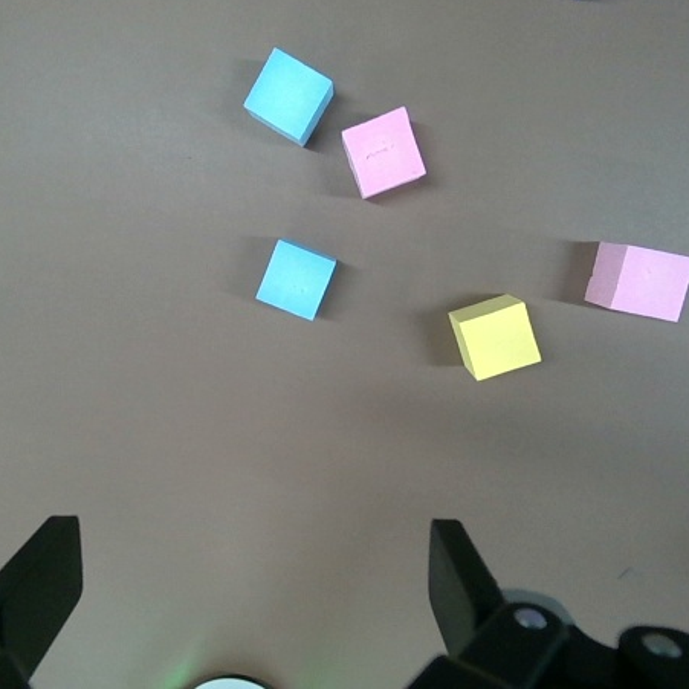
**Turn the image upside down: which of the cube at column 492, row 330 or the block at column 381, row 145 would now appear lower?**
the block

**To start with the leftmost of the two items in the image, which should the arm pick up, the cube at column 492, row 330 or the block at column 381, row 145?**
the block

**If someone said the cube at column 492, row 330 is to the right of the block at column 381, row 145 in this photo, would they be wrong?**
no

